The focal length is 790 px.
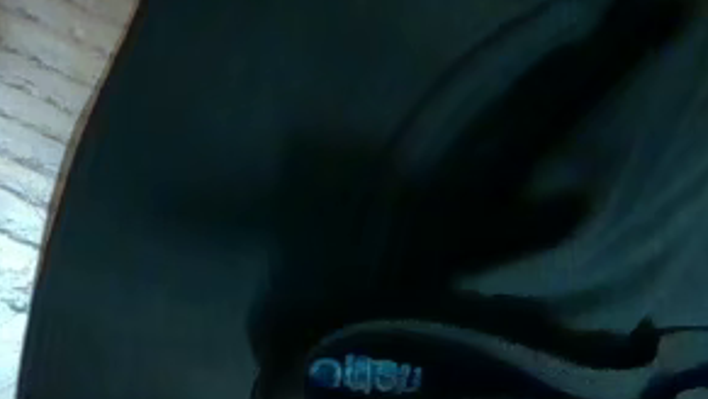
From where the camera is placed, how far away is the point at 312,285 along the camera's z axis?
0.568ft

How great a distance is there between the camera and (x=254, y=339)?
0.584 feet

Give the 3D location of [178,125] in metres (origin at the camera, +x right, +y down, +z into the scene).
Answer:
(-0.035, -0.015, 0.152)

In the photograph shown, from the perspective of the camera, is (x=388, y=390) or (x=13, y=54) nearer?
(x=13, y=54)

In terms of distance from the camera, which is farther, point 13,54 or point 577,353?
point 577,353

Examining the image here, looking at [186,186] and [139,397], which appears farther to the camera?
[139,397]

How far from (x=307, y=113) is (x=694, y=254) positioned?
84 millimetres

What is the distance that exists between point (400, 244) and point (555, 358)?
3.8cm

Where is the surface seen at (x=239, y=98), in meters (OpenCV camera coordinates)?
(-0.023, -0.020, 0.152)

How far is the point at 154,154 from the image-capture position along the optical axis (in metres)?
0.153

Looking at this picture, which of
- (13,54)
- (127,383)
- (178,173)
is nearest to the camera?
(13,54)

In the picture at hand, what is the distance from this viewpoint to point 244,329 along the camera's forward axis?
0.177 meters

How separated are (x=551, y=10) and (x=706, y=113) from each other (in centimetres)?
3.0

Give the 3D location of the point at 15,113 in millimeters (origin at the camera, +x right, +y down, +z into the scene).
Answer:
(-64, -16, 141)

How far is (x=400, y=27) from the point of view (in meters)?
0.150

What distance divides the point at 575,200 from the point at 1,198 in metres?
0.108

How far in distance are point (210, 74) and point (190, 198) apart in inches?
1.06

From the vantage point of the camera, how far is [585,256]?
15.6 cm

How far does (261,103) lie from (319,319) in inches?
2.02

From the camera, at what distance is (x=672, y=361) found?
19.9 centimetres

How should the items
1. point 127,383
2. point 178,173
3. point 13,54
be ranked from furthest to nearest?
point 127,383, point 178,173, point 13,54

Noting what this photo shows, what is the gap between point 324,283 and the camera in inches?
6.82

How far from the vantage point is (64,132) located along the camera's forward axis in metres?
0.146
